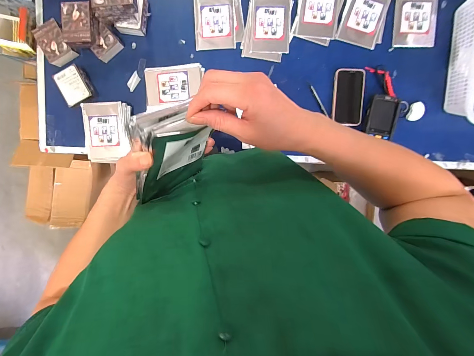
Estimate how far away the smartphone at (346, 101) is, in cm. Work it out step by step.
Edge pixels: (350, 68), (346, 126)
Physical size parallel to the image plane ≈ 15.9 cm
Apparent size = sqrt((350 - 346)^2 + (126 - 68)^2) = 58 px
Focal length ≈ 240 px
Depth = focal length * physical size / apparent size = 240 * 15.9 / 58 = 65.8 cm
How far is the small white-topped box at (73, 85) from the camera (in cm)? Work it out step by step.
Edge pixels: (65, 68), (83, 101)
Physical size parallel to the image plane ≈ 10.4 cm
Apparent size = sqrt((83 - 65)^2 + (101 - 68)^2) = 38 px
Depth = focal length * physical size / apparent size = 240 * 10.4 / 38 = 65.7 cm
